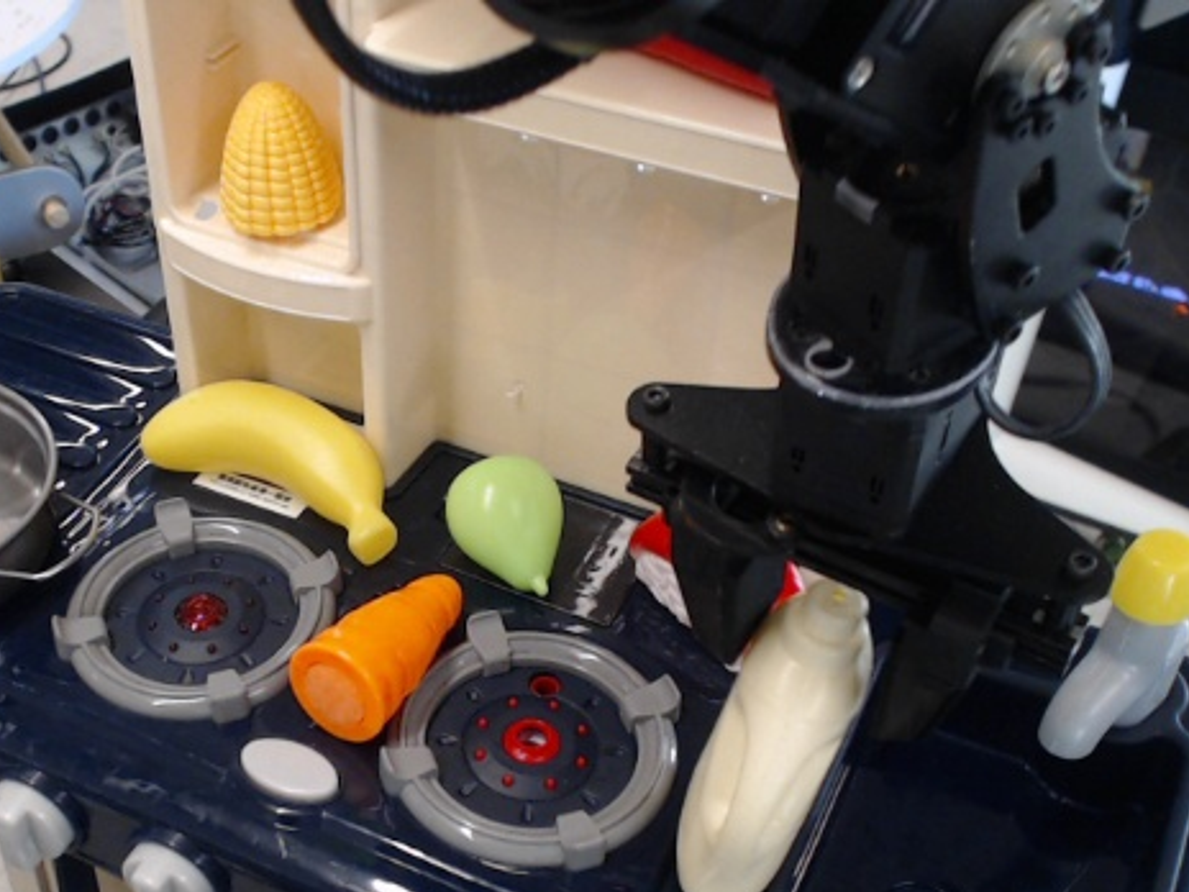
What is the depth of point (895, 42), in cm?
19.8
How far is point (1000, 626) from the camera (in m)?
0.313
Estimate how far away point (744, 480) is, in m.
0.316
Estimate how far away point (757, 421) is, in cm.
32.4
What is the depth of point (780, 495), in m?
0.311
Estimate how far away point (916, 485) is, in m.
0.289
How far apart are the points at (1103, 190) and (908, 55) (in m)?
0.062
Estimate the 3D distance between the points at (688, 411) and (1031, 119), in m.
0.117
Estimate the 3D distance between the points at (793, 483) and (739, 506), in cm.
2.9
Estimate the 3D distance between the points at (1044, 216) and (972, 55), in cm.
4.1
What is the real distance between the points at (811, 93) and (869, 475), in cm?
10.8
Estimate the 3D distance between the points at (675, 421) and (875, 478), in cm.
5.0
